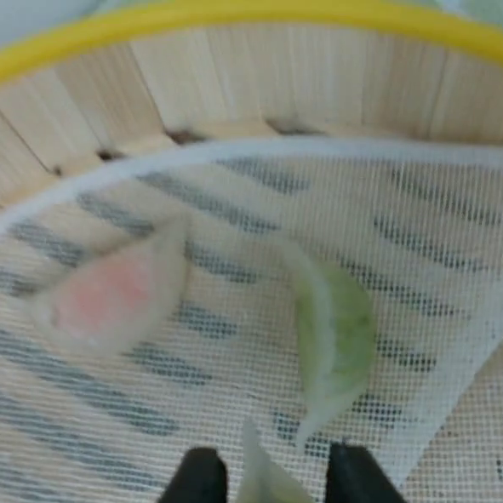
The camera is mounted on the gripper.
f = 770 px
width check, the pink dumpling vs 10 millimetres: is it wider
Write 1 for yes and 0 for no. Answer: 1
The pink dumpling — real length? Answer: Approximately 39 millimetres.
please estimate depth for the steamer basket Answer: Depth: 193 millimetres.
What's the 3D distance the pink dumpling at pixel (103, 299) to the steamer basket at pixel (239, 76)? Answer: It comes to 66 millimetres.
